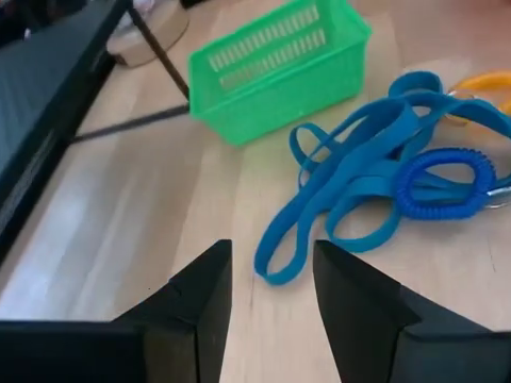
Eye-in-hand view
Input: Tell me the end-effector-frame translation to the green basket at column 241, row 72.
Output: left 8 mm, up 49 mm and forward 428 mm
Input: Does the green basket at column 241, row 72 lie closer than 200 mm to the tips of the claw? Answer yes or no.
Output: no
